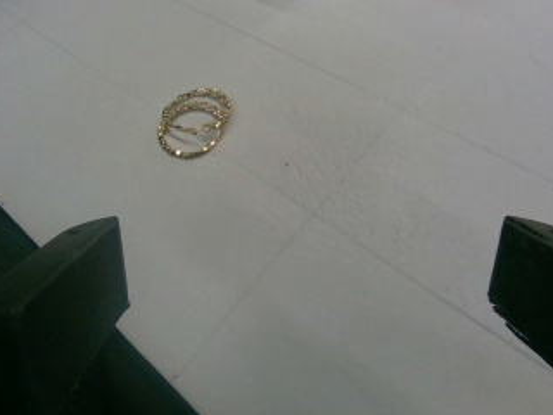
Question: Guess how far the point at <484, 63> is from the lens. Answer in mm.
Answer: Around 249 millimetres

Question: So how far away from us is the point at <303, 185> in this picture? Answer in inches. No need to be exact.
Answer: Around 8 inches

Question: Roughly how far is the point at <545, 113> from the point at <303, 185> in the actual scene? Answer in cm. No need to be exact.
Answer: Around 15 centimetres

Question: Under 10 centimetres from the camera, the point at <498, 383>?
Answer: Nope

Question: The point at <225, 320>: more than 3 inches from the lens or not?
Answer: Yep

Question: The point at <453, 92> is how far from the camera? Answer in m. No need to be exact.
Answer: Around 0.24 metres

